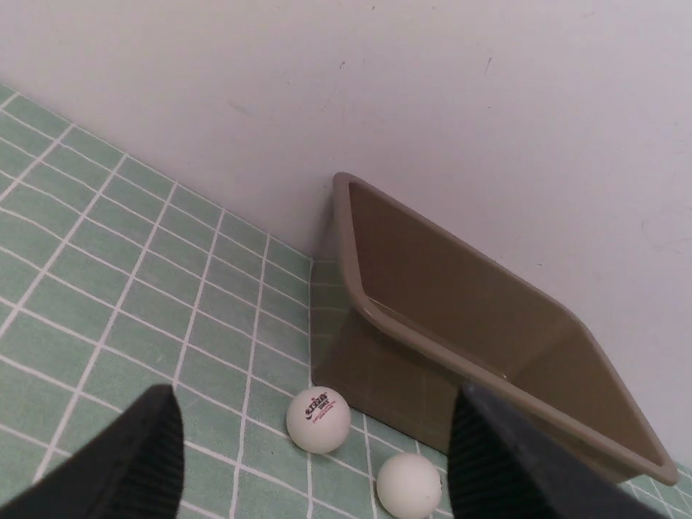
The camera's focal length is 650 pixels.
| the point at [383, 316] range from camera | 0.399 m |
| the point at [582, 127] range from camera | 0.578 m |
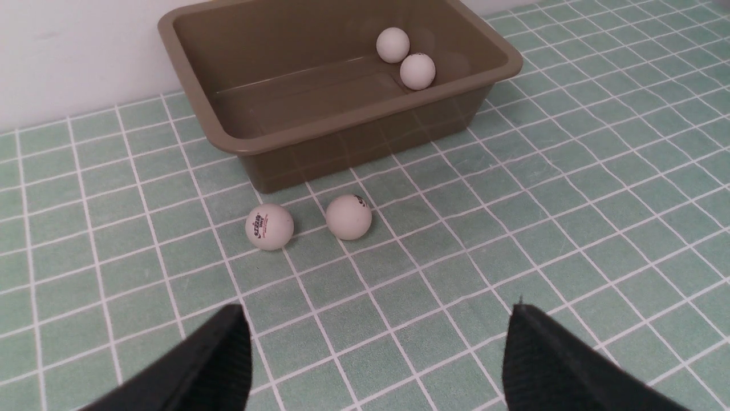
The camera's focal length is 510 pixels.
| the point at [571, 245] range from camera | 0.464 m |
| the point at [649, 191] range from camera | 0.516 m |
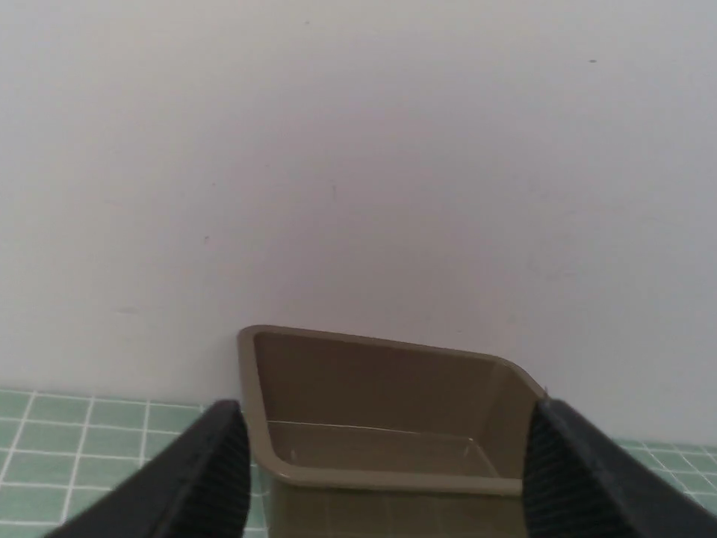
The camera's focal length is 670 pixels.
| the point at [181, 180] range from camera | 0.569 m |
| the point at [674, 241] range from camera | 0.711 m |
